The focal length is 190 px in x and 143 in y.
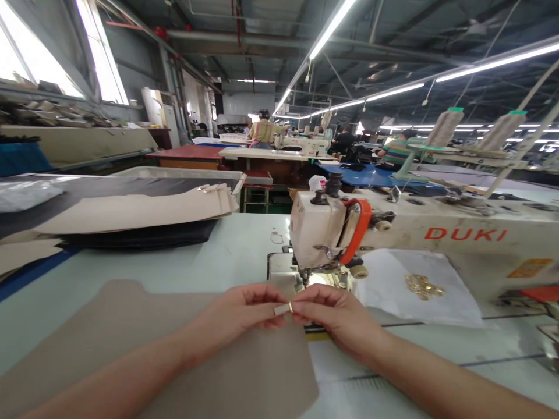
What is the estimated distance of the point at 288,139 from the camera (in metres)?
1.976

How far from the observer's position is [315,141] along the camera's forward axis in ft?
6.424

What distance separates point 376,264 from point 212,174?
1566 millimetres

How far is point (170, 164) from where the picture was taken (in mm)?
1728

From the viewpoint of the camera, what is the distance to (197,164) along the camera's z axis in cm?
175.1

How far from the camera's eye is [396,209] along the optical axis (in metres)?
0.203

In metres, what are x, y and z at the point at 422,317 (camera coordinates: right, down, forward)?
(0.205, 0.207, 0.257)

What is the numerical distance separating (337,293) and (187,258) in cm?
29.4

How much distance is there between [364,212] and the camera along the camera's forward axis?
0.159 meters

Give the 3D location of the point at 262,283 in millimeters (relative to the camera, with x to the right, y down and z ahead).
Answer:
(-21, 129, 251)

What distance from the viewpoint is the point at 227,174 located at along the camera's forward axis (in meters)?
1.619

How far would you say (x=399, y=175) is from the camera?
135.3cm

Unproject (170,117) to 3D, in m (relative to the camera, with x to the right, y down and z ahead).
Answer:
(-3.017, -3.409, 5.392)

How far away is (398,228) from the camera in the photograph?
0.205 meters
